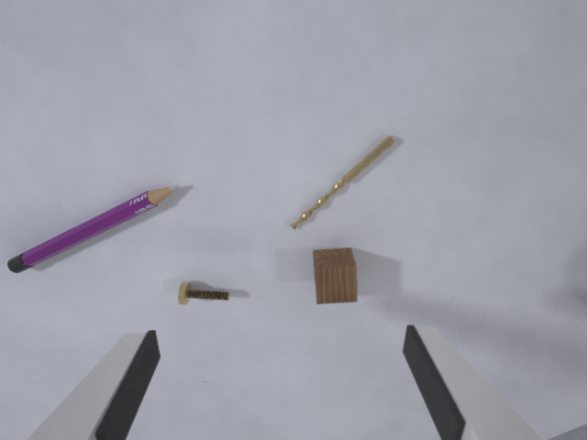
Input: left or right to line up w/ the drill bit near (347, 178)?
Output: Right
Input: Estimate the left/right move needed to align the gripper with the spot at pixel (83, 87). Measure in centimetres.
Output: 8.5 centimetres to the left
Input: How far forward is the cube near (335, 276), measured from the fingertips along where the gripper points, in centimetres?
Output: 4.7 centimetres
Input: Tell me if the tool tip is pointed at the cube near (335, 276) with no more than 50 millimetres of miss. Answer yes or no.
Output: Yes
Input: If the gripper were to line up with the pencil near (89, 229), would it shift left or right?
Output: Left
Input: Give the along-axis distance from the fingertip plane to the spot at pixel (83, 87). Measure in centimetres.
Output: 7.1 centimetres
